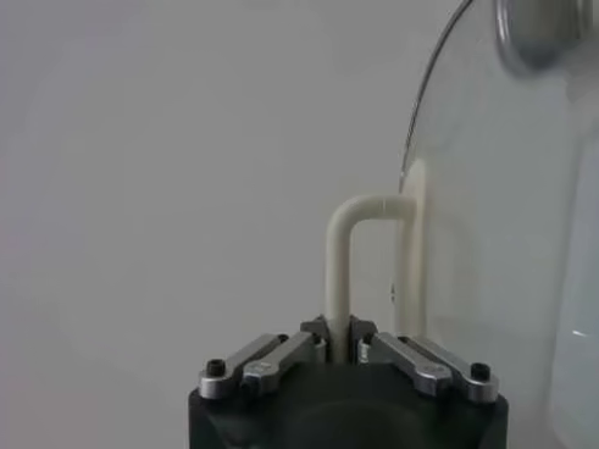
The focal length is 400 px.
> What's the depth to the surface at (x=178, y=237)? Measure in cm.
63.3cm
> How far is the surface at (x=75, y=406) from where the picture was taken? Measure in cm.
66.4cm
> Please give distance of the surface at (x=386, y=264) from the surface at (x=359, y=258). Measure in cm.
4.2cm
> What depth would a depth sensor at the camera report for the surface at (x=238, y=71)? Measure in cm.
61.2cm
> what is distance between the surface at (x=178, y=237) and the surface at (x=75, y=406)
Measure in cm.
32.8cm
> Measure how far the surface at (x=29, y=320) and the surface at (x=284, y=137) are from each other. Measure in cm.
50.2cm
